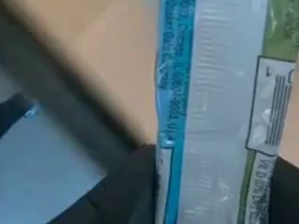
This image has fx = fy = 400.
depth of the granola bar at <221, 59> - 7.7 centimeters
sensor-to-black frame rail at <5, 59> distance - 16.3 centimeters
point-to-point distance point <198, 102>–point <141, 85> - 8.5 centimeters
